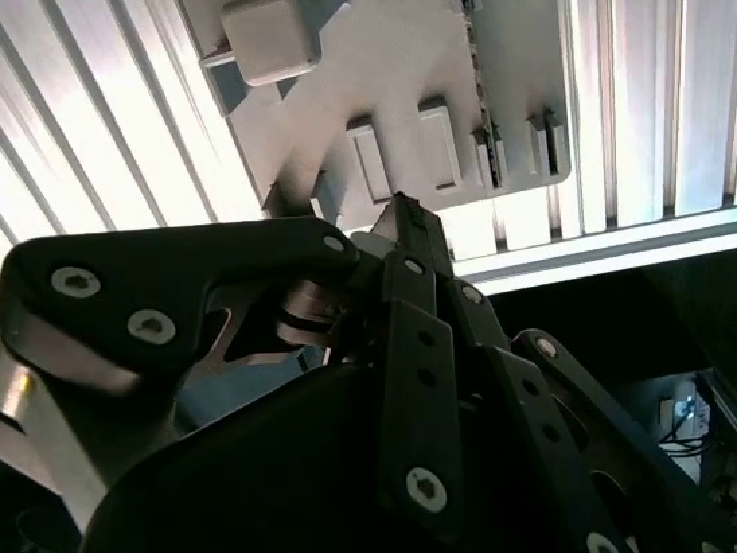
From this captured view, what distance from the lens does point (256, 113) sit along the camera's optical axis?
1.118ft

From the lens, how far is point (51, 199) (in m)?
0.386

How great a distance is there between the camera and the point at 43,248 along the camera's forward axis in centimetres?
7.9

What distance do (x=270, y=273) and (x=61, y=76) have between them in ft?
1.053

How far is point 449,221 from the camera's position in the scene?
38.4 cm

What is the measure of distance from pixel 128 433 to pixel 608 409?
0.294 feet

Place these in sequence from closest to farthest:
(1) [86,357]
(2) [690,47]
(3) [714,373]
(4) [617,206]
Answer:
(1) [86,357] < (2) [690,47] < (4) [617,206] < (3) [714,373]

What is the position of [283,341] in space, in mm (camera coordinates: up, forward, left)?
(-14, 119, 19)

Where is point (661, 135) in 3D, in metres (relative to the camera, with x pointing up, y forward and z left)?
(0.092, 0.342, -0.191)

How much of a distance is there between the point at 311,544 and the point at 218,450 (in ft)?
0.053

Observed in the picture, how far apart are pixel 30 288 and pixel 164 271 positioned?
0.020m

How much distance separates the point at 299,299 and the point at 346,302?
10 mm

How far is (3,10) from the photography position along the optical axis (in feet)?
1.038

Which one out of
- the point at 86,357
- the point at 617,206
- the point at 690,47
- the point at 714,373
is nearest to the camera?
the point at 86,357

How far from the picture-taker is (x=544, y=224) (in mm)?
383

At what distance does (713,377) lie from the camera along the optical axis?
3.427 ft

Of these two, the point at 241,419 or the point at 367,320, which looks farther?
the point at 367,320

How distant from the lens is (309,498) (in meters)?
0.068

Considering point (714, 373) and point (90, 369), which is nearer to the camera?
point (90, 369)

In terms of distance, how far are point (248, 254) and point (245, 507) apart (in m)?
0.049

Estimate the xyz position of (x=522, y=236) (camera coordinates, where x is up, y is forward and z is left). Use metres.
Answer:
(0.030, 0.389, -0.113)

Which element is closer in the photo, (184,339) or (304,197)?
(184,339)

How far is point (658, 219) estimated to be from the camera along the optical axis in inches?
14.90
